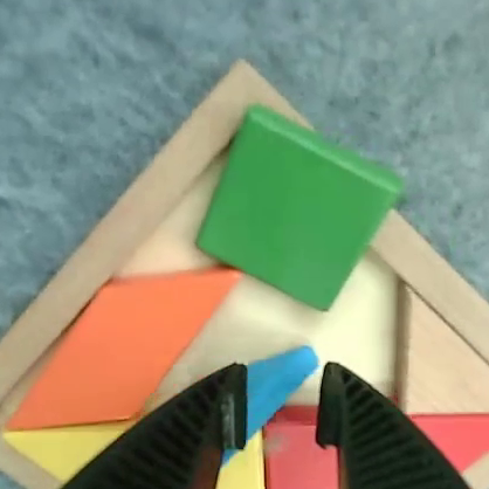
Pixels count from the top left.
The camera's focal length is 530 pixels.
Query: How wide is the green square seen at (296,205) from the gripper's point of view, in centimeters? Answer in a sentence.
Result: The span of the green square seen at (296,205) from edge to edge is 3.6 cm.
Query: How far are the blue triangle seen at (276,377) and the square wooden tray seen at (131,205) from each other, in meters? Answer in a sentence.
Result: The blue triangle seen at (276,377) and the square wooden tray seen at (131,205) are 0.053 m apart.
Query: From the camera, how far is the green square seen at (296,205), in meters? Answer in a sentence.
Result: The green square seen at (296,205) has a depth from the camera of 0.114 m.
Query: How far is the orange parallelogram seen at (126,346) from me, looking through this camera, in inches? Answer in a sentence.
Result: Along the camera's viewing axis, the orange parallelogram seen at (126,346) is 5.2 in out.
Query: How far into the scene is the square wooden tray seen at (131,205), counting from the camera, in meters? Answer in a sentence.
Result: The square wooden tray seen at (131,205) appears at a camera distance of 0.122 m.
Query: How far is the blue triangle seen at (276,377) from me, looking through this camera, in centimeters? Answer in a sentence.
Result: The z-distance from the camera to the blue triangle seen at (276,377) is 12.7 cm.
